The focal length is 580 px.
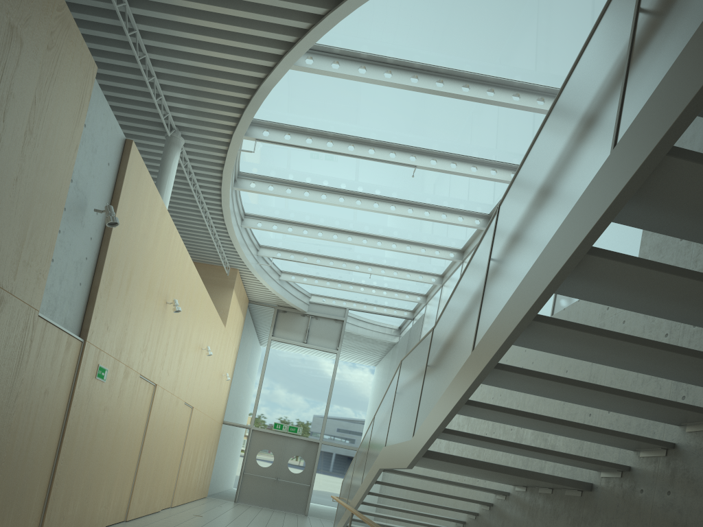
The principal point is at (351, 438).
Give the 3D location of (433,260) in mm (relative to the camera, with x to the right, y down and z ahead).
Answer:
(1784, -3863, 12680)

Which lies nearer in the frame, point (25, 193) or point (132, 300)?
point (25, 193)

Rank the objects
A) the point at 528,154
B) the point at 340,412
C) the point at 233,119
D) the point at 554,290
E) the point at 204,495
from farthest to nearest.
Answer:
the point at 340,412 > the point at 204,495 > the point at 233,119 > the point at 528,154 > the point at 554,290

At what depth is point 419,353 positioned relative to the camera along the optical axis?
5547 mm

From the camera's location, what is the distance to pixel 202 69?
6.43 m

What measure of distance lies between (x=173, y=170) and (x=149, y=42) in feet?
5.72

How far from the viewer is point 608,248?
5.58 metres

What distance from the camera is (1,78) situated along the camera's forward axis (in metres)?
3.55

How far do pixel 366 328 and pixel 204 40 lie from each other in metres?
11.2

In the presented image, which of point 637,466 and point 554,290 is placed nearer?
point 554,290

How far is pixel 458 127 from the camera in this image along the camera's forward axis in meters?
7.68

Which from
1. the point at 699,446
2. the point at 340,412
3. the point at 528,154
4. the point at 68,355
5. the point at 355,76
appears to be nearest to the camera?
the point at 528,154

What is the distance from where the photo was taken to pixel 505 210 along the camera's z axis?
139 inches

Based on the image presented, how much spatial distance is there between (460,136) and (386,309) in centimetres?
908

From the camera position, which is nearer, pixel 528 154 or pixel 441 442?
pixel 528 154

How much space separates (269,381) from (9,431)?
12.1 meters

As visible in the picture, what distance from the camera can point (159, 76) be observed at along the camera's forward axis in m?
6.61

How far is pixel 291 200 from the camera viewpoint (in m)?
10.6

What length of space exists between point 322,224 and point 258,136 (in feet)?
11.2

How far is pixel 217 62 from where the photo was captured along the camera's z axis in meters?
6.23

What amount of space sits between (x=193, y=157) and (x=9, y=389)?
17.8ft

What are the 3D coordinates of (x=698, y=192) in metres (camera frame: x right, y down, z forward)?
(1.25, -0.89, 2.11)

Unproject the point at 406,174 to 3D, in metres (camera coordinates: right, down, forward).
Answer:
(0.85, -4.11, 9.09)
